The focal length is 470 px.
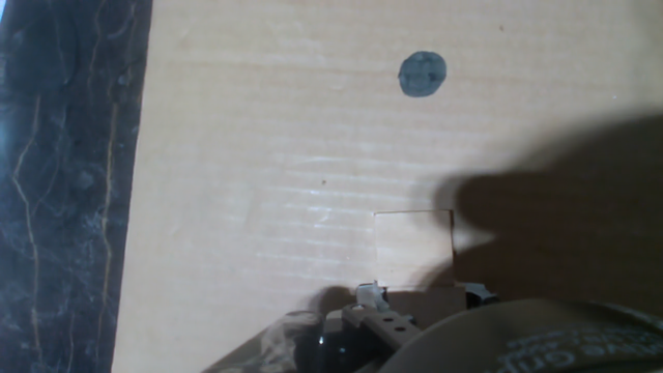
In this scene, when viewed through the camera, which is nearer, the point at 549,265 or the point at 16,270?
the point at 549,265

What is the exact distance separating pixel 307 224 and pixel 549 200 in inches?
4.40

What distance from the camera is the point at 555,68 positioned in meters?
0.22

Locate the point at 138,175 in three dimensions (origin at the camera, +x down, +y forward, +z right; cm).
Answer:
(-0.7, 23.1, -9.8)

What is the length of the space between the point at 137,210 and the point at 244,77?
84 mm

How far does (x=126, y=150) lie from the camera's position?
0.24 m

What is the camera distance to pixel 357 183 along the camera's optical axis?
0.22m

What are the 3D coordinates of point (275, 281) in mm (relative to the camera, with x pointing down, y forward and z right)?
(43, 222, -30)

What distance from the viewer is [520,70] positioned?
21.9cm

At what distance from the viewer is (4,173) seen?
0.24 m

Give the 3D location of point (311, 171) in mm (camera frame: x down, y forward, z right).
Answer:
(-9, 224, -13)

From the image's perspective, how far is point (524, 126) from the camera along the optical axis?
0.711 feet

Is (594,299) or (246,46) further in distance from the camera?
(246,46)

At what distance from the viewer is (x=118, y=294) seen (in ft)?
0.77

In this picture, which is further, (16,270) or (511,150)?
(16,270)

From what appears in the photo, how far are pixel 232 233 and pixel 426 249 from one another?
9.2 centimetres

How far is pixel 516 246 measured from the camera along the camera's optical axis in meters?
0.21

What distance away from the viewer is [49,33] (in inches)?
9.62

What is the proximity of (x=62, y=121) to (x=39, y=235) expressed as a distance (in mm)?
59

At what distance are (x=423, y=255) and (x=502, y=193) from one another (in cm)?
4.6

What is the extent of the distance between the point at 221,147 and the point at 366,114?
0.07 metres
